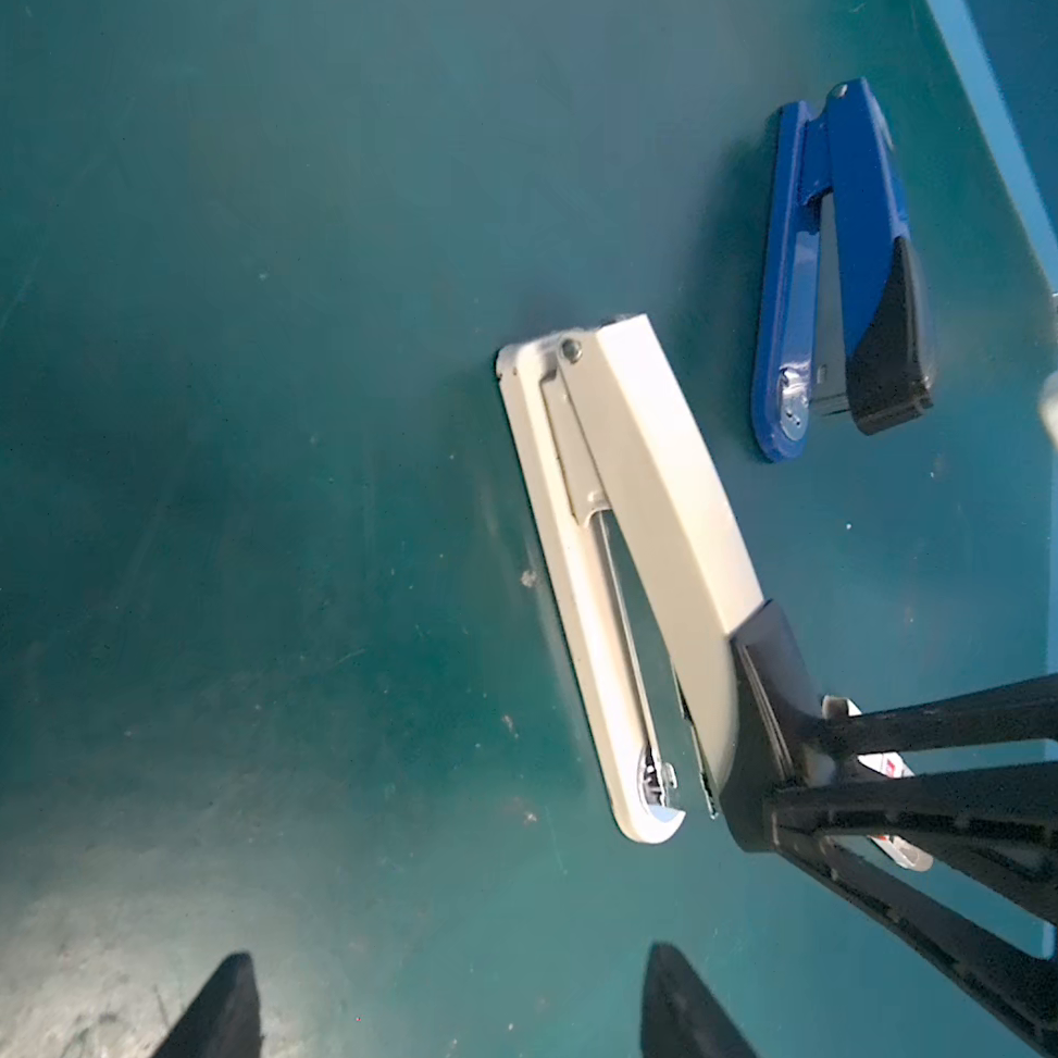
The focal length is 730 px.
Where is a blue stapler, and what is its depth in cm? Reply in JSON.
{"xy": [846, 318], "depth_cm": 27.6}
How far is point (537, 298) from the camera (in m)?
0.215
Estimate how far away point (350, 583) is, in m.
0.169
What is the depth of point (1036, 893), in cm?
14.8
